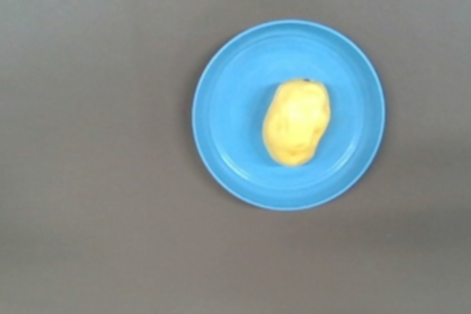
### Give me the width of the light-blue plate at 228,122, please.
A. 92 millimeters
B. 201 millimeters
B. 201 millimeters

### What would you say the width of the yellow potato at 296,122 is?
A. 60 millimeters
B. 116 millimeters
A. 60 millimeters

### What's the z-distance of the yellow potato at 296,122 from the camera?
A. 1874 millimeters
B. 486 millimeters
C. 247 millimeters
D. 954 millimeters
B. 486 millimeters

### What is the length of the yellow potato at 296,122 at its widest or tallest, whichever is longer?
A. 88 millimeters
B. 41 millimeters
A. 88 millimeters

